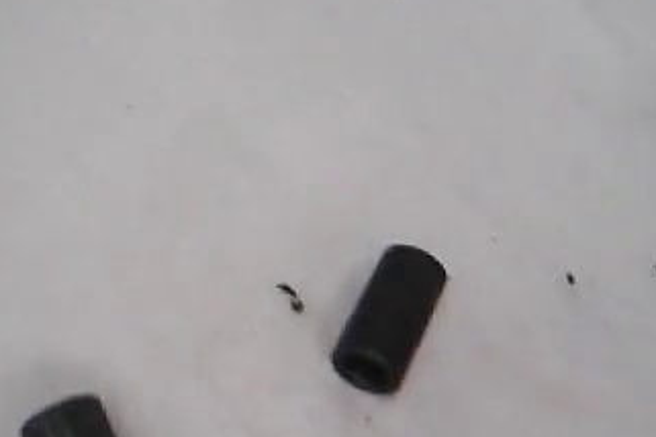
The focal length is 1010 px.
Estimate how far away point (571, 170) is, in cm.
29.4
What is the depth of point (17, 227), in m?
0.235
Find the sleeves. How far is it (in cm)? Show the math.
Pixel: (391, 317)
Edge pixels: (357, 388), (421, 249)
Size in pixels = √((421 − 357)² + (388 − 249)²) = 153 px
Real size ≈ 3.8 cm
Distance = focal length × real size / size in pixels = 1010 × 3.8 / 153 = 25.1 cm
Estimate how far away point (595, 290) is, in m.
0.277
